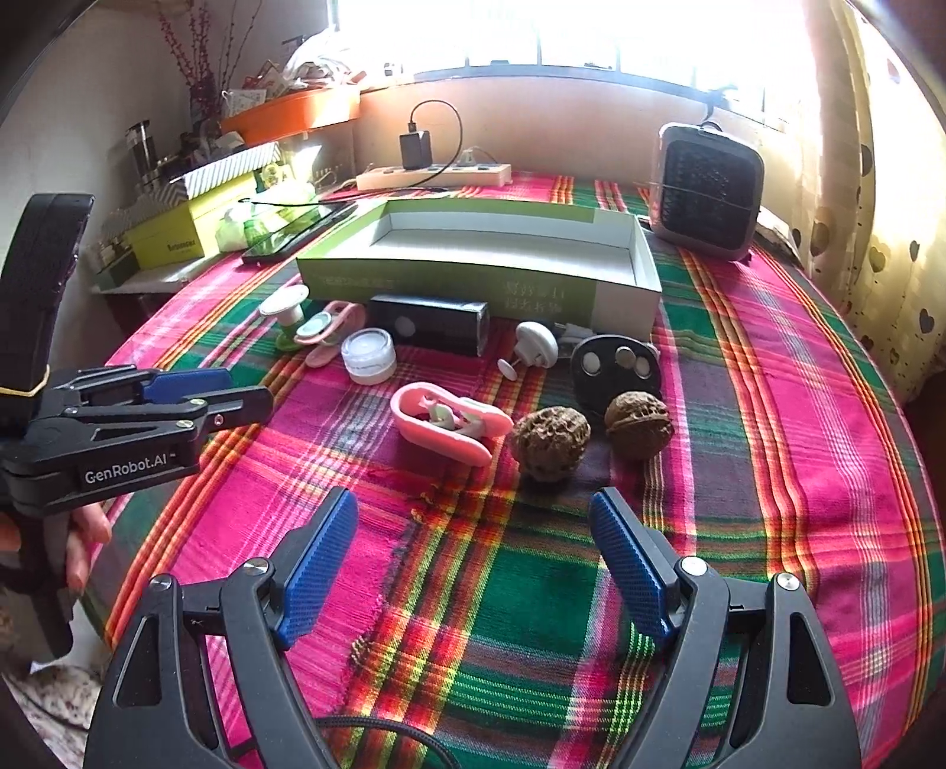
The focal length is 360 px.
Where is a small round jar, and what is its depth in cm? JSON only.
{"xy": [369, 351], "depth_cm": 17.5}
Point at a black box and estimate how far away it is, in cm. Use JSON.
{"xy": [431, 323], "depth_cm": 18.7}
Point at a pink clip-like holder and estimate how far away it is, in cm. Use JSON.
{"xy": [449, 423], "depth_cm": 14.8}
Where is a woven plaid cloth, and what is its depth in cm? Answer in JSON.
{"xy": [769, 414], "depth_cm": 15.1}
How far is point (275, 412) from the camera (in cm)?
17.2
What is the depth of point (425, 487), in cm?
13.9
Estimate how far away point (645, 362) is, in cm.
15.9
